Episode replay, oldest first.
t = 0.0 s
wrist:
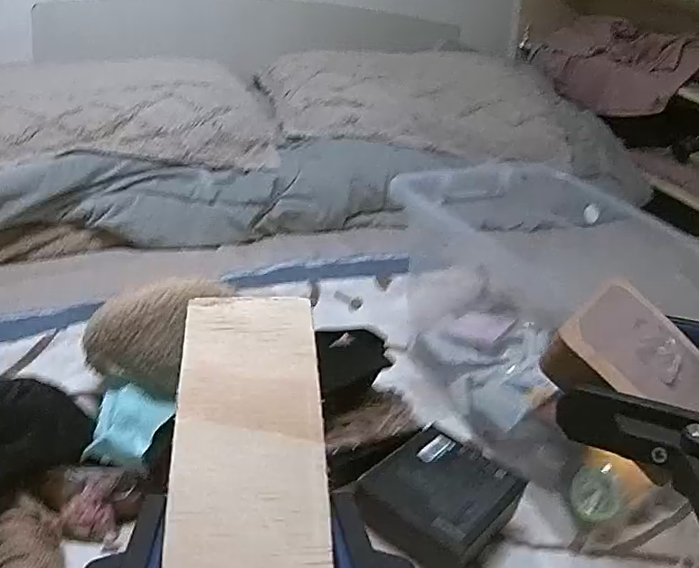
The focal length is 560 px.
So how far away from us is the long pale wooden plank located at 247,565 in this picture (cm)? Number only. 8.6
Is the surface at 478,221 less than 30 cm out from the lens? no
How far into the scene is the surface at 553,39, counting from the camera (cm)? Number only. 151.9
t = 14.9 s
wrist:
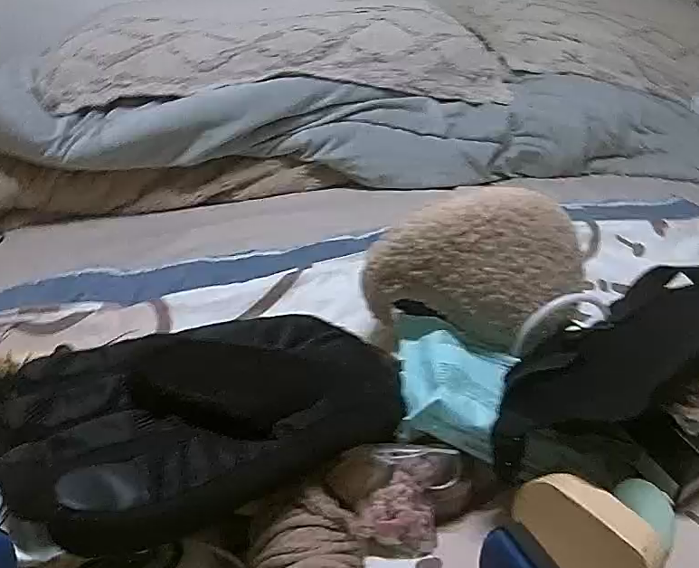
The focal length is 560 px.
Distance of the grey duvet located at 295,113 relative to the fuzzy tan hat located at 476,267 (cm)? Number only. 46.3
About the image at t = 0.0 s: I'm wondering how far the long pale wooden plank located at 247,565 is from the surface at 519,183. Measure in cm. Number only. 63.3
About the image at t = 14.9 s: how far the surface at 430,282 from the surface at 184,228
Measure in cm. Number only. 41.5
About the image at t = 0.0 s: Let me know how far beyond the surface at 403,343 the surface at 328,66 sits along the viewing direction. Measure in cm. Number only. 45.5
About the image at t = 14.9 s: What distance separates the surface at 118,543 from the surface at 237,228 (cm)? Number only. 50.2
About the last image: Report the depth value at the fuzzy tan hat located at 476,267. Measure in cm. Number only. 32.6
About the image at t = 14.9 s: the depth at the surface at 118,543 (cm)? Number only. 17.0
